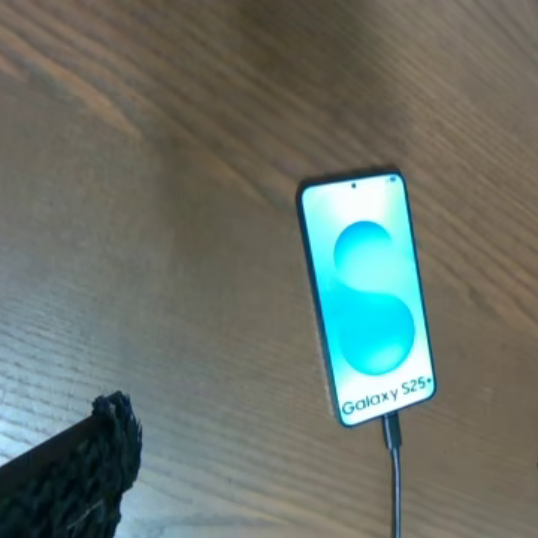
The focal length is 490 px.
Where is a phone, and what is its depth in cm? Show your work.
Pixel: (351, 203)
Opposite edges: (347, 174), (387, 412)
Span in pixels = √((387 - 347)² + (412 - 174)²) = 241 px
True span ≈ 15.7 cm
Depth = focal length · true span / span in pixels = 490 · 15.7 / 241 = 31.9 cm
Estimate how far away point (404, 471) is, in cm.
33.9
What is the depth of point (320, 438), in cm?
31.2
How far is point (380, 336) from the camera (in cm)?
31.7
